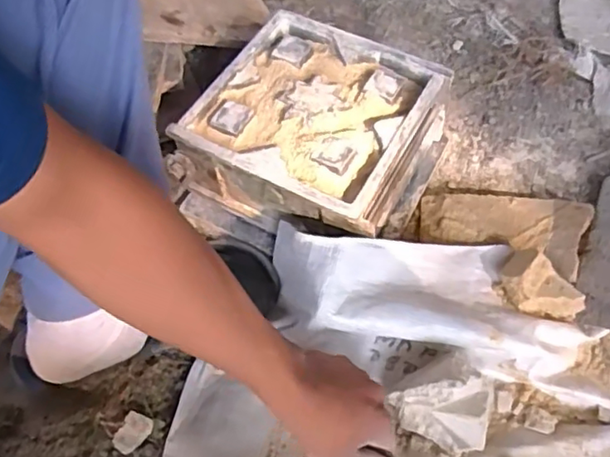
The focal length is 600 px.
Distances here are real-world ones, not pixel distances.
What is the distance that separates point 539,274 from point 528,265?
0.050 feet

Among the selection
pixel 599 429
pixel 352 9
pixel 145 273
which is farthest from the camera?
pixel 352 9

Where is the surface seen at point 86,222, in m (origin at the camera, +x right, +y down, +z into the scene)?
(-0.138, -0.005, 0.384)

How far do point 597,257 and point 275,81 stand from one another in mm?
414

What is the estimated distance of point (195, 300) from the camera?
17.28 inches

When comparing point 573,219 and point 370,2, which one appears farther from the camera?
point 370,2

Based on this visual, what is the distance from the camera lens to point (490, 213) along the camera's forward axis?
27.24 inches

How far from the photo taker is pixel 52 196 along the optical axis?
1.156 feet

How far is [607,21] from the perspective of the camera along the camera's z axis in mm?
880

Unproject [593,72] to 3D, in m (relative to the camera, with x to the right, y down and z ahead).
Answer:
(0.404, -0.219, 0.810)

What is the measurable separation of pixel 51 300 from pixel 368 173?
321 mm

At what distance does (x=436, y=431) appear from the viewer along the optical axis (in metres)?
0.574

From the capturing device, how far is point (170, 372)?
641mm

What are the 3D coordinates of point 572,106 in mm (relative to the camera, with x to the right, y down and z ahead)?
(367, -168, 800)

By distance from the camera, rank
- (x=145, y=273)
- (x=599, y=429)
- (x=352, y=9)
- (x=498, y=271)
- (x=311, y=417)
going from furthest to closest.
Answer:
(x=352, y=9) > (x=498, y=271) > (x=599, y=429) > (x=311, y=417) > (x=145, y=273)

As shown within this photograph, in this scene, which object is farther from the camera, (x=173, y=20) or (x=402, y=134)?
(x=173, y=20)

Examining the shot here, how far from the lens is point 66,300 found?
54.4 centimetres

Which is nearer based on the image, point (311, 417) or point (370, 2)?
point (311, 417)

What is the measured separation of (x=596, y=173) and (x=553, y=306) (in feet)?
0.740

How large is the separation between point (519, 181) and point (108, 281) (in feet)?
1.723

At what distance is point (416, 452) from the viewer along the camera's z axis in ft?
1.916

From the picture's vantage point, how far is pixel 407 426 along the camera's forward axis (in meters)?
0.591

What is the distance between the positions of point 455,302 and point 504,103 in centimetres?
33.4
